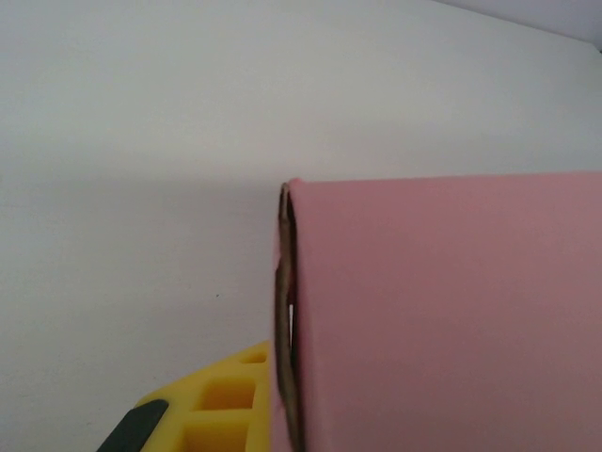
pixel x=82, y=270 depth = 19 cm
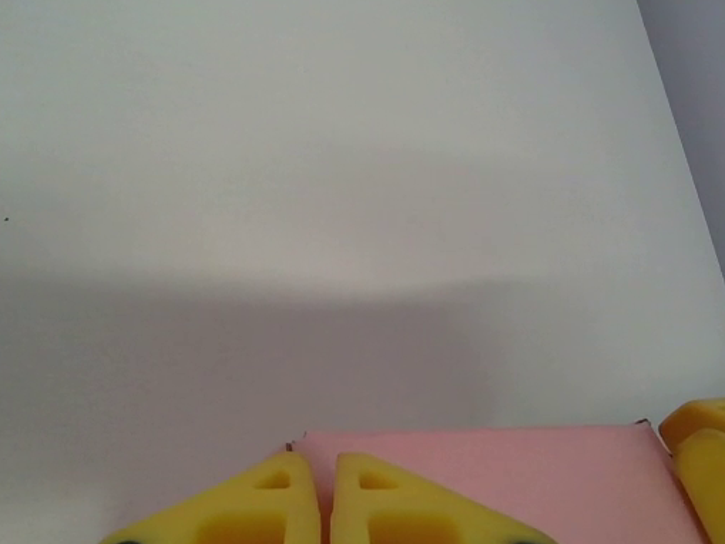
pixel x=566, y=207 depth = 39 cm
